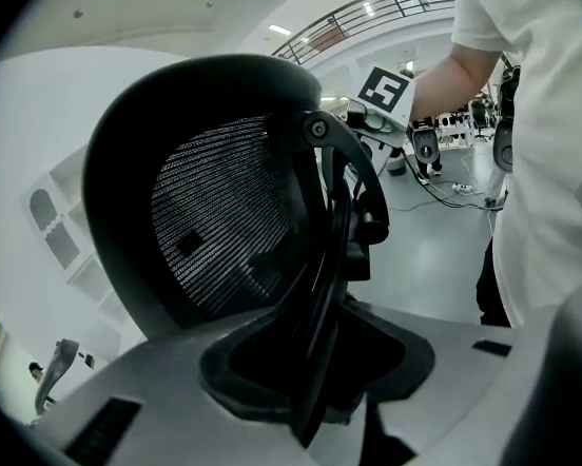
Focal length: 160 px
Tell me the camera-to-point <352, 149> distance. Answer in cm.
17

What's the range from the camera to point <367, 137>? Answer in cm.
17

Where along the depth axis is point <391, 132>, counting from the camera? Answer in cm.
16

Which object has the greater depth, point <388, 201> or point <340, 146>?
point <388, 201>

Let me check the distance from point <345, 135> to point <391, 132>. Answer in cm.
6

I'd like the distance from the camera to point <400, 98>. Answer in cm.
12

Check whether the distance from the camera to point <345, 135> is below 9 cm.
Nope.

